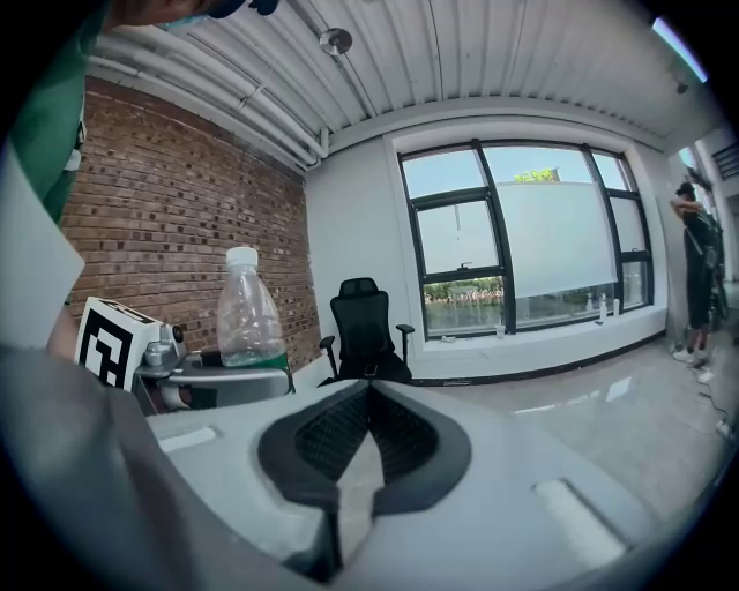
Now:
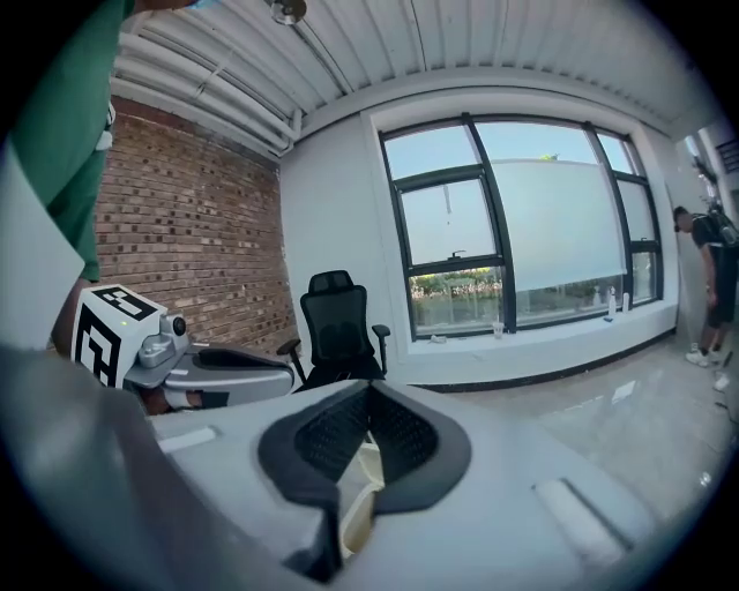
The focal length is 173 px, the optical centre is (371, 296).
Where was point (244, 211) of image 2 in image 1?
[277, 221]
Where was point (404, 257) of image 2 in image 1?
[420, 267]
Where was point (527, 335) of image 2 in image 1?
[526, 336]
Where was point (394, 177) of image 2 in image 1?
[411, 195]
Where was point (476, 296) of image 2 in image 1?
[479, 302]
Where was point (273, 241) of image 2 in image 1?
[301, 249]
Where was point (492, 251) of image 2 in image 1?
[495, 262]
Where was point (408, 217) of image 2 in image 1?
[422, 232]
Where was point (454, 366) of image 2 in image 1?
[463, 362]
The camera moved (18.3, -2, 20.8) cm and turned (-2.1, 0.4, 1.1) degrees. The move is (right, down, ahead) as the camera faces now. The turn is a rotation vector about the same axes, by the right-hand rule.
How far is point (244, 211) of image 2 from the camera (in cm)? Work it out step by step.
In image 1: (277, 221)
Lens distortion: too large to triangulate
Depth by eye ≈ 121.7 cm
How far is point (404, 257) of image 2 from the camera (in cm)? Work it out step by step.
In image 1: (420, 267)
Lens distortion: small
Corrected for the turn = (420, 267) rotated by (2.1, -0.4, -1.1) degrees = (418, 260)
Shift in x = 418 − 404 = 14 px
Pixels from centre = 418 − 371 = 47 px
Depth = (focal length × move right − pixels from centre × move ahead) / shift = (173 × 18.3 − 47 × 20.8) / 14 = (3165.9 − 977.6) / 14 = 2188.3 / 14 = 156.3 cm
